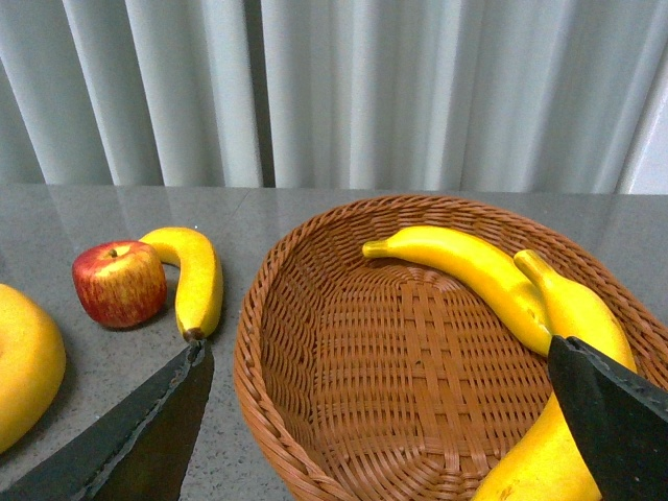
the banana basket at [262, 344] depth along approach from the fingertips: 11.4 centimeters
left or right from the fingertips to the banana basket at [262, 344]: left
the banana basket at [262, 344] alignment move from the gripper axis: 5.2 centimeters left; 10.3 centimeters down
